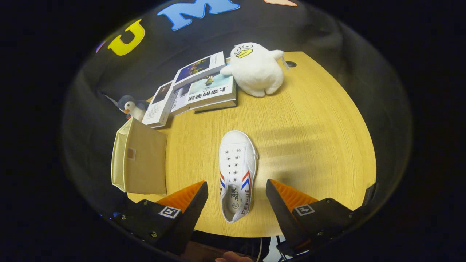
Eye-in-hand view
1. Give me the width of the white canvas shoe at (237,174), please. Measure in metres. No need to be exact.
0.07 metres
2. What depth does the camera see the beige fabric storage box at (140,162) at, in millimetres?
274 millimetres
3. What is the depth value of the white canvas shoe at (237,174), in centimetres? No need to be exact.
24 centimetres
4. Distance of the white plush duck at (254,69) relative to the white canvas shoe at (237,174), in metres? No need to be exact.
0.29 metres
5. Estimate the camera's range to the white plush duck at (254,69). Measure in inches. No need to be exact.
10 inches
